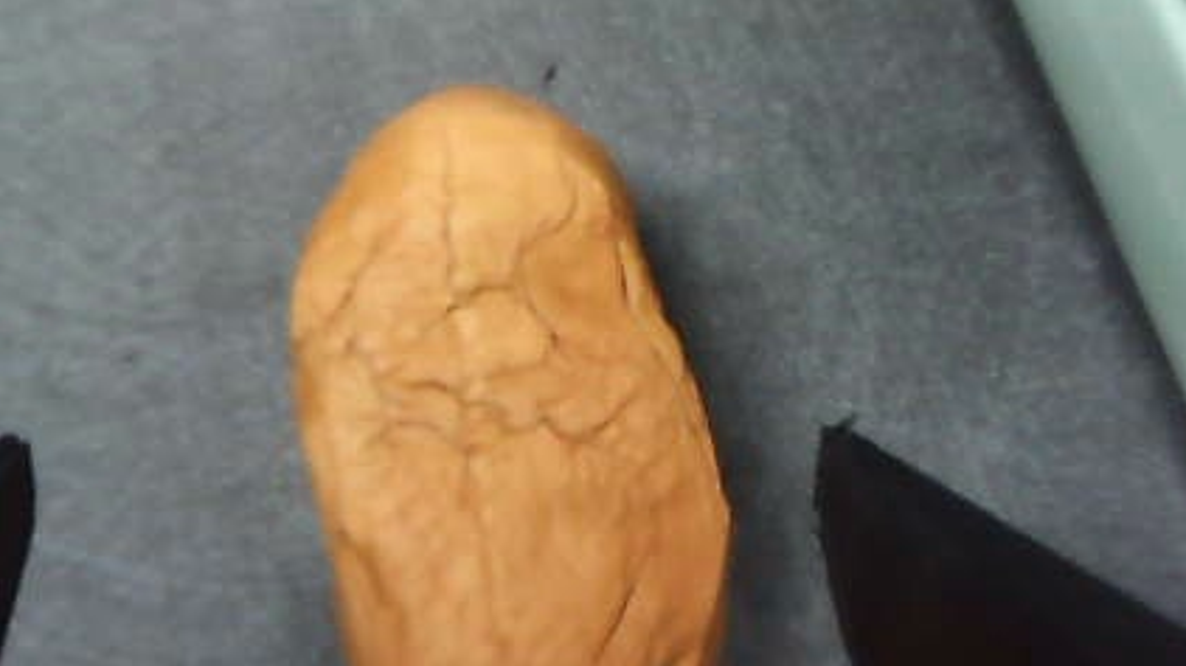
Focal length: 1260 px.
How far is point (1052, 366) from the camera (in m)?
0.195
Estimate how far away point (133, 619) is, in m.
0.182
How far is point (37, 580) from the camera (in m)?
0.184
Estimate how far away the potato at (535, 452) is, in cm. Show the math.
Physical span ≈ 4.7 cm
Edge pixels: (315, 499), (705, 416)
Span in the image = √((705 − 315)² + (499 − 416)²) = 399 px
Distance from the camera = focal length × physical span / span in the image = 1260 × 4.7 / 399 = 14.8 cm
